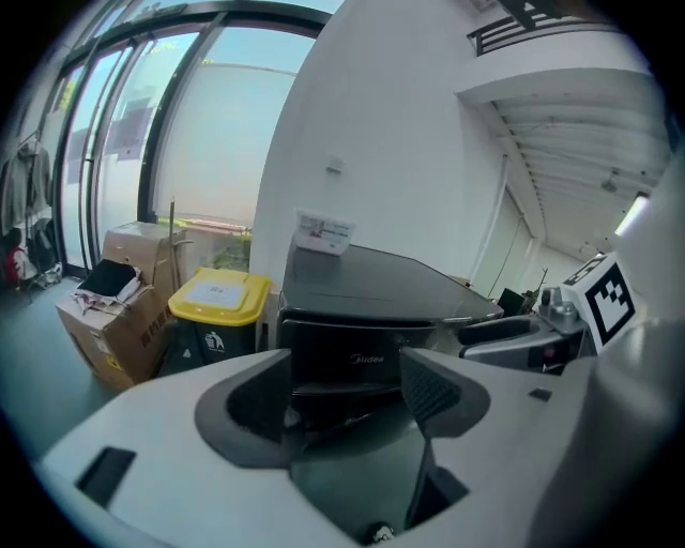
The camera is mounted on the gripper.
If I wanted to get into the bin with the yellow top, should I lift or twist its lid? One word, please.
Lift
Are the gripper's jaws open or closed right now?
Open
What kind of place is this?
Indoor room with large glass doors
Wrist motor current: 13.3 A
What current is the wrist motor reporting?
13.3 A
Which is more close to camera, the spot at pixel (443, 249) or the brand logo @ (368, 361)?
the brand logo @ (368, 361)
